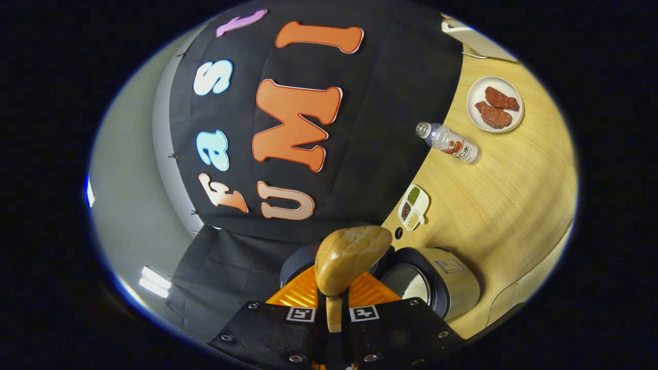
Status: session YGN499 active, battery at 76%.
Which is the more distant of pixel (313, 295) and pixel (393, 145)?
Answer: Pixel (393, 145).
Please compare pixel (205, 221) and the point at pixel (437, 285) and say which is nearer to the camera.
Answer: The point at pixel (437, 285).
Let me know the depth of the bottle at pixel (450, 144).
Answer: About 27.4 cm.
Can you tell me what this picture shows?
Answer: A fisheye view shows a gripper in front of a dark cloth with big colorful letters, beside a light wooden surface holding a plate of food and a bottle.
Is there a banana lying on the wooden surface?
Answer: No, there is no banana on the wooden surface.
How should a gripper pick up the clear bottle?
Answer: Gently, around its middle.
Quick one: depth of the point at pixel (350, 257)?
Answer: About 7.8 cm.
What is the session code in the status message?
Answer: The session code is YGN499.
